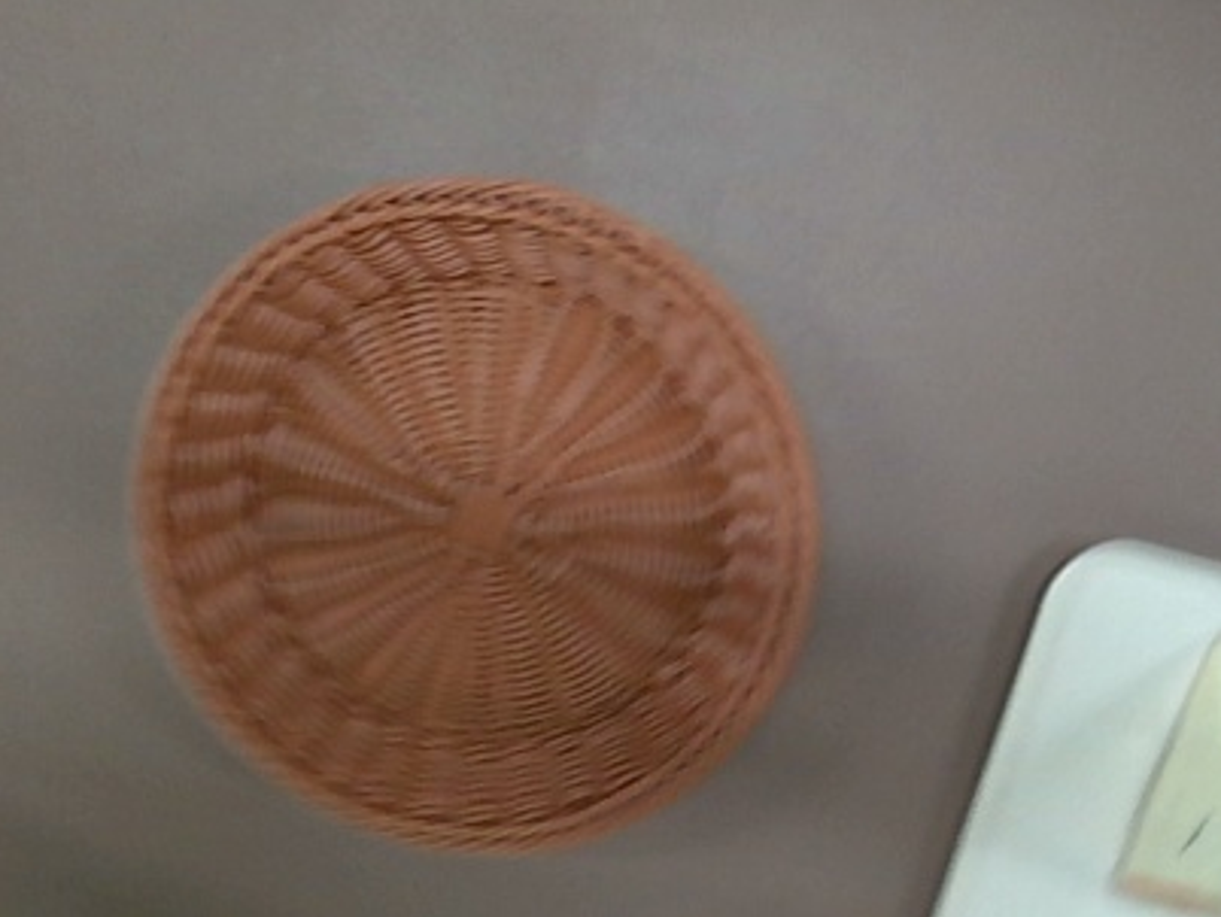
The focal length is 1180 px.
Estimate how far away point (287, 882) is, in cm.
59.9
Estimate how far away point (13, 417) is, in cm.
54.7
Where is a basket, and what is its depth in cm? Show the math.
Location: (478, 511)
Endpoints: (138, 516), (815, 516)
Size in the image = 815 - 138 = 677 px
True size ~ 29.0 cm
Distance from the camera = focal length * true size / size in the image = 1180 * 29.0 / 677 = 50.5 cm
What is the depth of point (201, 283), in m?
0.535
